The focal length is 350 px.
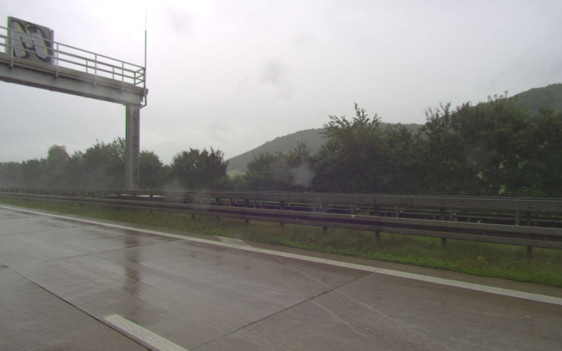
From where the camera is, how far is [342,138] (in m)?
34.0

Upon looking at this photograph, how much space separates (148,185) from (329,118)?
37924 mm

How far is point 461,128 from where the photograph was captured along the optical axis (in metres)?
29.0

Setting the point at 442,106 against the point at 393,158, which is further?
the point at 393,158

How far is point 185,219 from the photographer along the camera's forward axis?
1171 cm

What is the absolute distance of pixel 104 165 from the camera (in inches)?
2707

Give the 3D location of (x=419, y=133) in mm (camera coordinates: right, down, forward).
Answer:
(12848, -3755, 33353)

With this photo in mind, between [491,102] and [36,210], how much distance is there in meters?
32.0

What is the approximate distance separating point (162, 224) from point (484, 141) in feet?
82.5

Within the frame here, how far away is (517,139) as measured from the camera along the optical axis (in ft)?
88.9

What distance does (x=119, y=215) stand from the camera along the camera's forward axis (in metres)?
13.9

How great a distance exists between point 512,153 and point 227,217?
25.0m

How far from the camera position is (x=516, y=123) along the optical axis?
2637 cm

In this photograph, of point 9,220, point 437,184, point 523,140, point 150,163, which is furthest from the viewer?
point 150,163

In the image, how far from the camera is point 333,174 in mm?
36540

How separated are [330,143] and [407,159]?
725 centimetres

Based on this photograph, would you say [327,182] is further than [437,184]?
Yes

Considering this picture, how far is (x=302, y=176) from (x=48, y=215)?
85.9 ft

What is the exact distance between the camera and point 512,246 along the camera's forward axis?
6215mm

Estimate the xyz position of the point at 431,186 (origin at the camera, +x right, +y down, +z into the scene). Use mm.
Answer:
(13231, 915, 31650)

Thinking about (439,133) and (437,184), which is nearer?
(439,133)

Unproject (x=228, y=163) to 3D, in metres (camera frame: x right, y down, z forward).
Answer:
(-7.29, -1.59, 48.97)

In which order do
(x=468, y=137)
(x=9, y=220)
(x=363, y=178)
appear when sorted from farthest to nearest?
(x=363, y=178) > (x=468, y=137) > (x=9, y=220)
